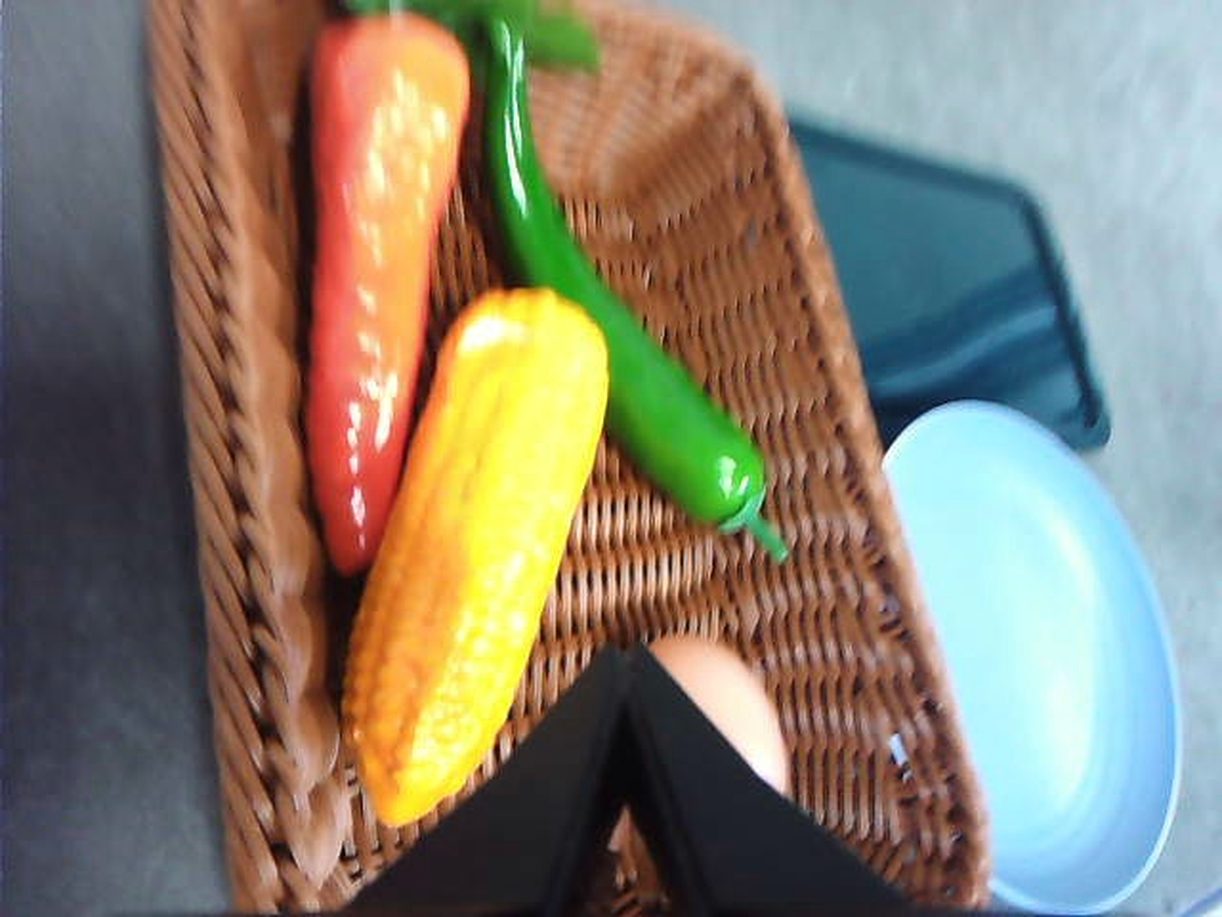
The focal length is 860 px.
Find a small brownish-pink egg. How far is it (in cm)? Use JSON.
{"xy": [726, 702], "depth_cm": 23.6}
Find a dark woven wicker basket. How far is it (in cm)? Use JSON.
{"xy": [251, 575], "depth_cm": 16.5}
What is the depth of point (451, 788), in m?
0.19
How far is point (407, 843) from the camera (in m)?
0.22
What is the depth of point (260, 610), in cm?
16.6
